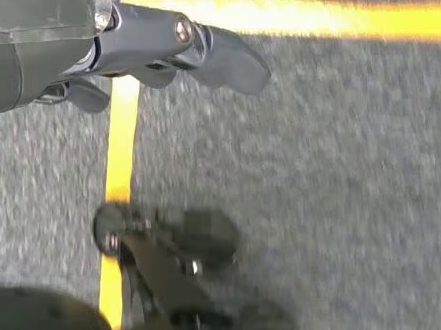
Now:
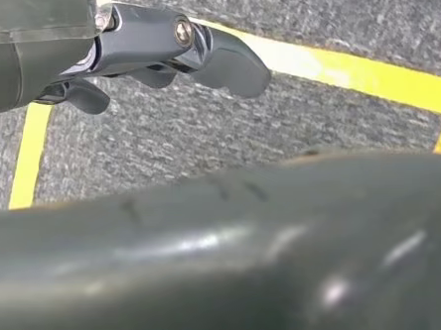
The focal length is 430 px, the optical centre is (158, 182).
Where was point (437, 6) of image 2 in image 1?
out of view
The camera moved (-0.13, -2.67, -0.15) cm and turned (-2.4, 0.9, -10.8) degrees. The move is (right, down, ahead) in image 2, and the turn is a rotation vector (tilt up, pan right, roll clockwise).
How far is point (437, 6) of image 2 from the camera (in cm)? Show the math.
In image 1: out of view, so can't triangulate
Depth by eye ~ 29.8 cm
